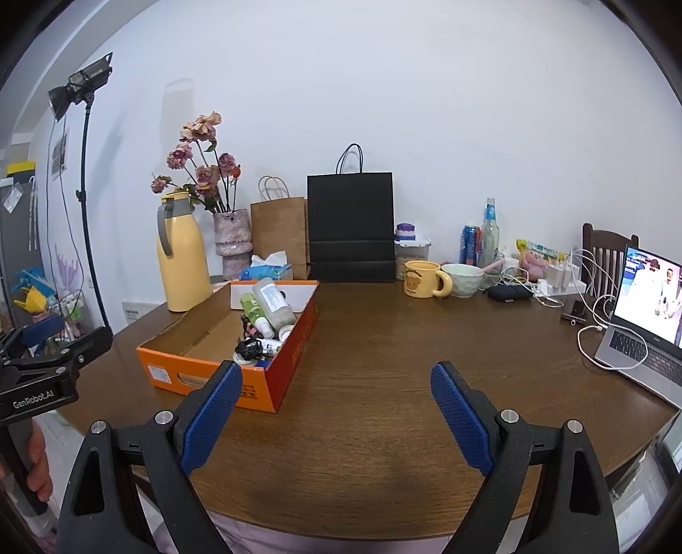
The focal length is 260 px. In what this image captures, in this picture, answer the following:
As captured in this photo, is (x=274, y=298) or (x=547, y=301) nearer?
(x=274, y=298)

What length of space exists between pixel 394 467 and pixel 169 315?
62.4cm

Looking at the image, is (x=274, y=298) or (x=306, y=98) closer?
(x=274, y=298)

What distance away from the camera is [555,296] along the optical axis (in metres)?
0.573

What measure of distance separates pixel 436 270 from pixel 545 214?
1.917 feet

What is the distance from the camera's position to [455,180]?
0.740 metres

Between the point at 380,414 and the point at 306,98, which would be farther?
the point at 306,98

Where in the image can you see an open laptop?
(642, 330)

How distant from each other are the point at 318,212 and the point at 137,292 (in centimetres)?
104.1

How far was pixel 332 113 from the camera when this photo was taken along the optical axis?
71.5 cm

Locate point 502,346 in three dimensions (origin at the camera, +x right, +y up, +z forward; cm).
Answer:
(29.6, -10.1, 39.3)

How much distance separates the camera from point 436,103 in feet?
2.155

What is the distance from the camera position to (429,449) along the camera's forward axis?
0.227 meters

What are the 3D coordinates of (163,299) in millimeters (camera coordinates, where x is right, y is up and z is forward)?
(-813, -46, 1041)

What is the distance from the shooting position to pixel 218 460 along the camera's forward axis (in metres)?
0.216

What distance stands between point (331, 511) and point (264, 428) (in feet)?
0.429

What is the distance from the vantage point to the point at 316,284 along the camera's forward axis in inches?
22.00

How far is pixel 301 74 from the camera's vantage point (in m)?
0.671
